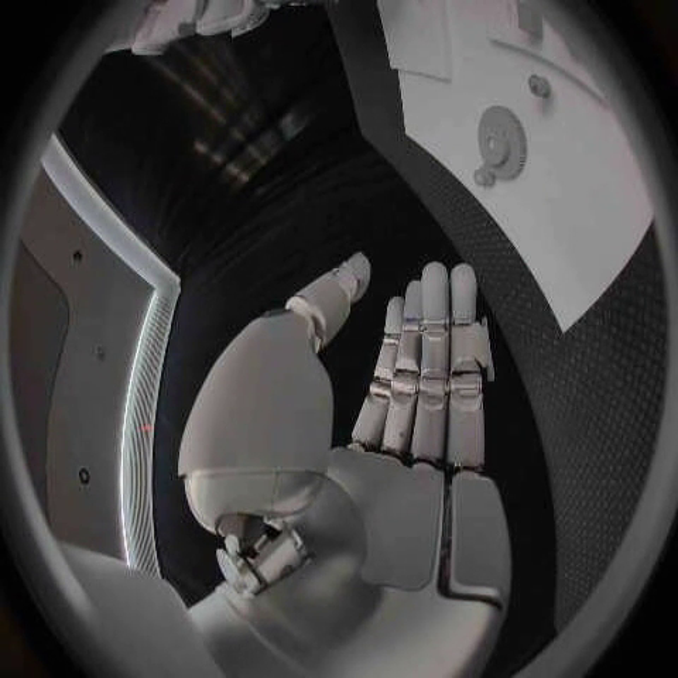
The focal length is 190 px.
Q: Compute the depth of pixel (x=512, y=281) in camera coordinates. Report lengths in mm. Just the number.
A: 174
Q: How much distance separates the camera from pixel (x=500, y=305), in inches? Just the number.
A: 8
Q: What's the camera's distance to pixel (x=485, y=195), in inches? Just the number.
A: 7
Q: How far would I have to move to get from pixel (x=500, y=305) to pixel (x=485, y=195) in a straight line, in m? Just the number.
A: 0.12
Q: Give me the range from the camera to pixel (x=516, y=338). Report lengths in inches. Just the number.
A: 8
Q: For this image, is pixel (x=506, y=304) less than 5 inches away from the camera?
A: no
